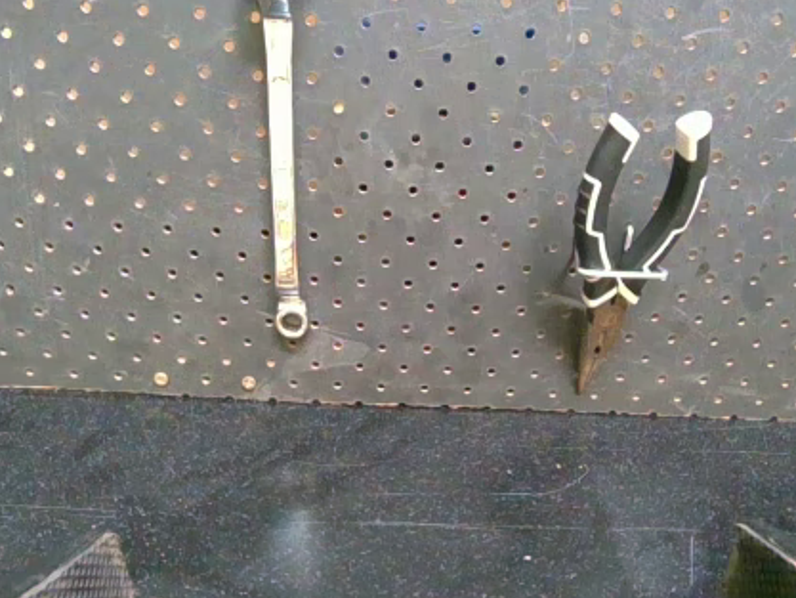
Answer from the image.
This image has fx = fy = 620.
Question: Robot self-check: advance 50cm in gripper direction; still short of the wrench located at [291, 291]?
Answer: No.

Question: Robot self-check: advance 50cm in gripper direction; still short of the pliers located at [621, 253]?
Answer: No.

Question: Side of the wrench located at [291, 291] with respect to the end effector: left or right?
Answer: left

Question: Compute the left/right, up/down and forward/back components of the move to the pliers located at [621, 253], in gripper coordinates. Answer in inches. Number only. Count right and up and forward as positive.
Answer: +3.9, -1.4, +10.1

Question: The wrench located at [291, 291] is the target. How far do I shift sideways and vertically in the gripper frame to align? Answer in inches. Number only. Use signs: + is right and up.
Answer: -3.3, -2.3

